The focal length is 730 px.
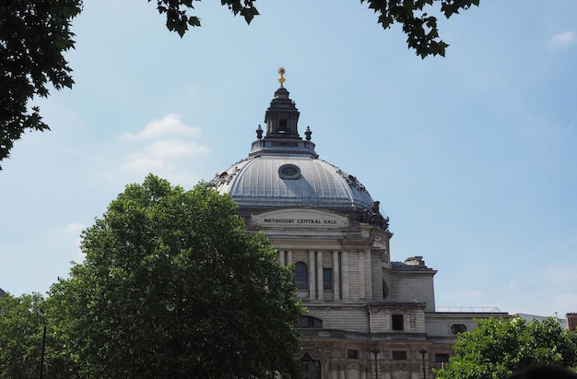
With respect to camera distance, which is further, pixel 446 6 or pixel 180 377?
pixel 180 377

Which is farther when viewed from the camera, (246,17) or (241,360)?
(241,360)

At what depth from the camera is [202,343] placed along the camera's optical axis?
133ft

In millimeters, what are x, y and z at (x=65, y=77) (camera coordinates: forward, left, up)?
(17141, 5212, 2611)

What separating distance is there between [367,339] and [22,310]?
113ft

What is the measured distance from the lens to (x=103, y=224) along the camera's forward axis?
151 feet

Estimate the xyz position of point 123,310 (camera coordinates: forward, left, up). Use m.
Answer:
(41.47, 9.37, -6.84)

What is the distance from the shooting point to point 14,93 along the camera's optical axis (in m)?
16.9

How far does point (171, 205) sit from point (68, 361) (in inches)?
589

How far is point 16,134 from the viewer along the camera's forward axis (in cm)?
1734

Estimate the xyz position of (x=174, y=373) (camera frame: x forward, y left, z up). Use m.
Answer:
(40.03, 6.23, -10.03)

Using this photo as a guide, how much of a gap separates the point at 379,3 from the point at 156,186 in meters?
37.1

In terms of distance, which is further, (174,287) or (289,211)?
(289,211)

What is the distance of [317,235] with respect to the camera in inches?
3120

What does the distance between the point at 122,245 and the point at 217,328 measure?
832cm

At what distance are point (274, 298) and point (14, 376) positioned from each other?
23.1 m

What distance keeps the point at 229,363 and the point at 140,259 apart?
8.20 metres

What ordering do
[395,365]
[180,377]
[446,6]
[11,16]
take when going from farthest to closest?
[395,365], [180,377], [11,16], [446,6]

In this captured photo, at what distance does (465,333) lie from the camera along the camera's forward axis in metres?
48.8

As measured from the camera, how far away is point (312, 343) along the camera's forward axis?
238ft

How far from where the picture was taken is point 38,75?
55.4 ft

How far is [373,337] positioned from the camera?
75.8 metres

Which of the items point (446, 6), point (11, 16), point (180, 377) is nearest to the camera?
point (446, 6)
